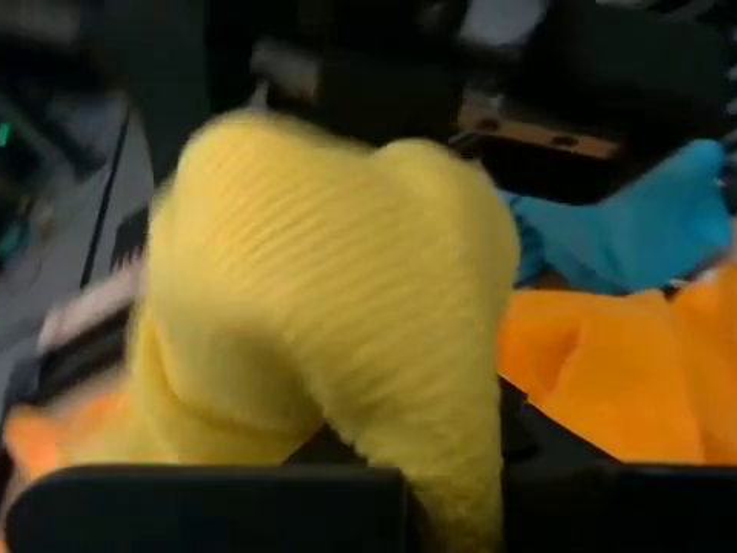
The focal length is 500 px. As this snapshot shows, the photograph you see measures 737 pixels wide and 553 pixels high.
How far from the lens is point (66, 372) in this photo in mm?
578

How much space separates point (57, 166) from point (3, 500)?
422.5 cm

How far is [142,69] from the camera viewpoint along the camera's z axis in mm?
113

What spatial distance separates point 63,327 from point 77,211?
125.14 inches

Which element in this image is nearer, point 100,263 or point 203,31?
point 203,31

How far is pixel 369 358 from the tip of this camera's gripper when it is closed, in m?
0.049

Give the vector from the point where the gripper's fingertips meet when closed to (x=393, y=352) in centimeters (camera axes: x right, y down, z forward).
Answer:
(-0.9, -1.1, -4.6)

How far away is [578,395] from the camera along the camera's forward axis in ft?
0.876

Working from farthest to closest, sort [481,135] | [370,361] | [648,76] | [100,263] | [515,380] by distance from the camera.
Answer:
[100,263], [515,380], [481,135], [648,76], [370,361]

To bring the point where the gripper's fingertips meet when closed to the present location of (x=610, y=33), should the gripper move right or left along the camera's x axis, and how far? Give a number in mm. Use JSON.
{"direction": "right", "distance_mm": 42}

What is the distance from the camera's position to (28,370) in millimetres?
615

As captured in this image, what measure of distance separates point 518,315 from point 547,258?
67 millimetres

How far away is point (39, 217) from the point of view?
363.5 cm

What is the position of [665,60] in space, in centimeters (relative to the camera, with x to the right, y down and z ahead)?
(6.6, -4.8, 10.9)

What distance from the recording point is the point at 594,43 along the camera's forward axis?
0.109 m

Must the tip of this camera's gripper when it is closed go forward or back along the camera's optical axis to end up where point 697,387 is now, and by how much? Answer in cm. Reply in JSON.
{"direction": "forward", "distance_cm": 14.5}

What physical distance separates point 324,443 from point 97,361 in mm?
597

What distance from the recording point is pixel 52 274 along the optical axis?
2916 millimetres

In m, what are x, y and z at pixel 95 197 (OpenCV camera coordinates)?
(-1.848, -0.536, 3.396)

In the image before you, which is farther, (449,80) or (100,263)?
(100,263)

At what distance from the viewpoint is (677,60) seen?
0.358 feet

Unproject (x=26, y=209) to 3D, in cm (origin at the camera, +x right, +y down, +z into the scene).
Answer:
(-255.6, -49.9, 374.4)

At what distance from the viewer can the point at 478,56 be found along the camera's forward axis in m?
0.122

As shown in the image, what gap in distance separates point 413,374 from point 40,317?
313.6 centimetres

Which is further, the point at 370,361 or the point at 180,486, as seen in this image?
the point at 370,361

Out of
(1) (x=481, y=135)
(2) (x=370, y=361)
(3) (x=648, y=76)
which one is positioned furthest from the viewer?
(1) (x=481, y=135)

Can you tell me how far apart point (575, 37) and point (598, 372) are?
0.202 m
